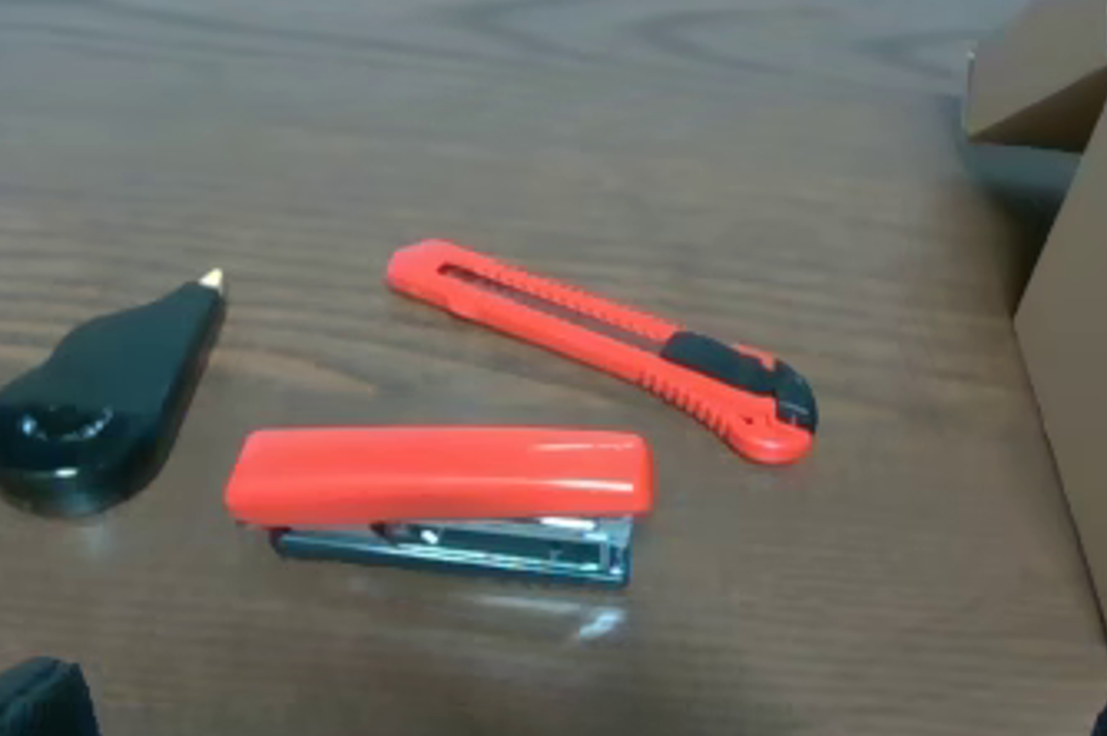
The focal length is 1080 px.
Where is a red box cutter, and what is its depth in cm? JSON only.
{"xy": [730, 382], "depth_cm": 31.9}
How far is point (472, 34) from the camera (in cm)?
49.7
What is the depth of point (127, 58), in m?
0.46
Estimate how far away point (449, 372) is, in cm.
33.2
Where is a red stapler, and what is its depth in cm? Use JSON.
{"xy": [482, 498], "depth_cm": 25.5}
